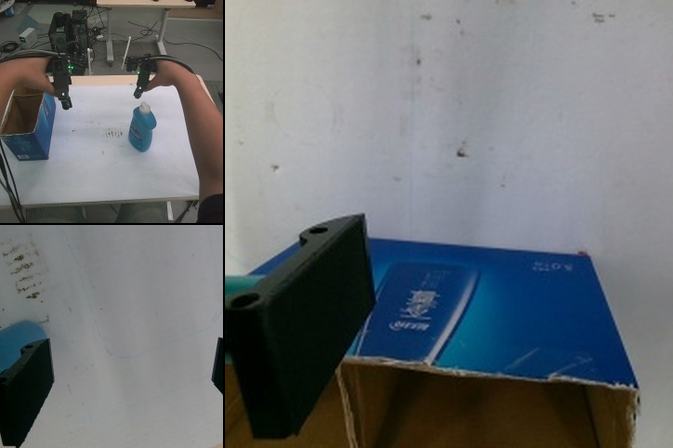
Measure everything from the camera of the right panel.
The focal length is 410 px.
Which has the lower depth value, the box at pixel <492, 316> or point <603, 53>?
box at pixel <492, 316>

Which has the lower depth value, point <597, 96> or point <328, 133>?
point <597, 96>

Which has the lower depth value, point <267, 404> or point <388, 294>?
point <267, 404>

